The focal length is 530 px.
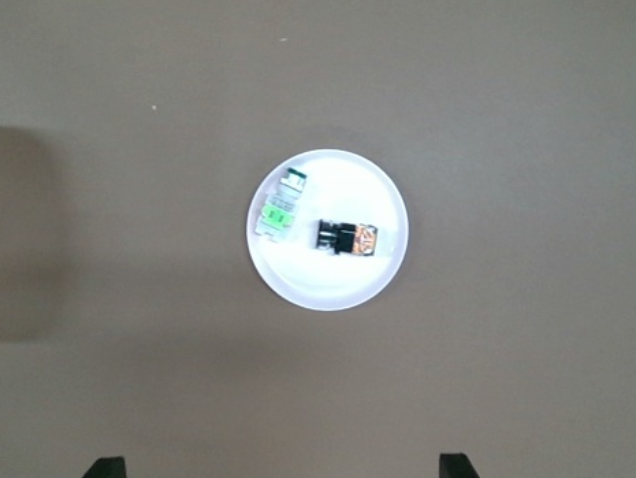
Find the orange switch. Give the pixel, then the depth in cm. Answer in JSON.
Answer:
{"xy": [346, 237], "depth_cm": 61.7}

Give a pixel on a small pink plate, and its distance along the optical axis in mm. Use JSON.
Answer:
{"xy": [328, 286], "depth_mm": 629}

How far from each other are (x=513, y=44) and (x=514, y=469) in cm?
50.7

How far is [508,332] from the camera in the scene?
2.065 ft

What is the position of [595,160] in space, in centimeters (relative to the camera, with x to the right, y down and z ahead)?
(32.2, -9.0, 61.7)

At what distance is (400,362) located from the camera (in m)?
0.63

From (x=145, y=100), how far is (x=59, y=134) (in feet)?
0.36

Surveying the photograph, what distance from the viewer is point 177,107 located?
620mm

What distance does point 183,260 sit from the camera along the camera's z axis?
24.81 inches

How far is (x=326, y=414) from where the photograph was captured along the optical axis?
63.8 centimetres

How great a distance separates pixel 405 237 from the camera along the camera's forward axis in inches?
24.09

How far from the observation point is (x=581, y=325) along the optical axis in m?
0.63

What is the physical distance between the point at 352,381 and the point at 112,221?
13.57 inches

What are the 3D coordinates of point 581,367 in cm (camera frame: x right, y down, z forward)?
(32.0, 15.6, 63.1)

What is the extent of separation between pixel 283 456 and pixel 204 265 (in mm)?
257

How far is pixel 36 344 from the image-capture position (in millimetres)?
638
